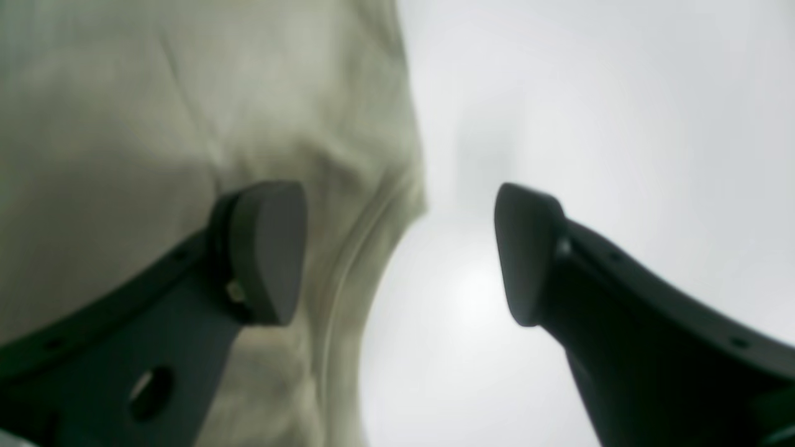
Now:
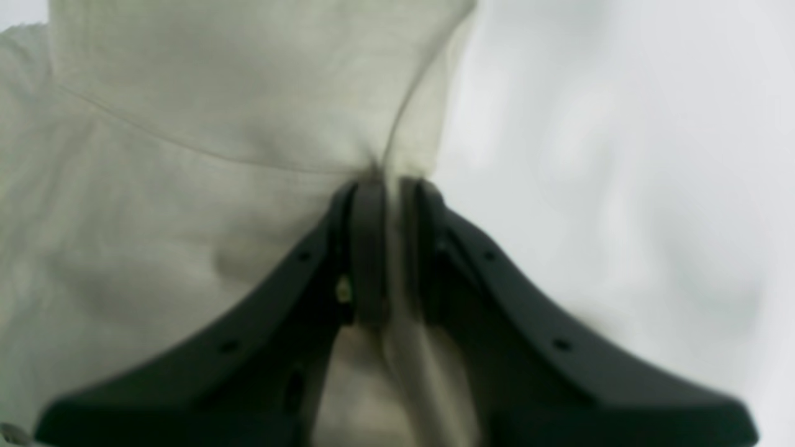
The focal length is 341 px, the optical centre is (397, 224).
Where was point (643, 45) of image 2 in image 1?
out of view
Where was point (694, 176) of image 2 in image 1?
out of view
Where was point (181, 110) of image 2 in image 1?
out of view
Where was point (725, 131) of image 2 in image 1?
out of view
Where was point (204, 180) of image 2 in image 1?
out of view
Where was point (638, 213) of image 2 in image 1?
[415, 0]
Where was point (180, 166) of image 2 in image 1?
out of view
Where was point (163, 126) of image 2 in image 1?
out of view
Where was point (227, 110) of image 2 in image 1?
out of view
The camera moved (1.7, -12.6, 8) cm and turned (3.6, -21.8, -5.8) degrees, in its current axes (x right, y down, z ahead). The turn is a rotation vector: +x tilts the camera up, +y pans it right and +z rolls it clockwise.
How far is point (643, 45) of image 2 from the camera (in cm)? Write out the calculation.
Match in image 1: out of view, so can't triangulate
Depth: about 13.5 cm
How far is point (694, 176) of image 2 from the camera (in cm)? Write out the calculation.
Match in image 1: out of view, so can't triangulate
Depth: about 13.1 cm
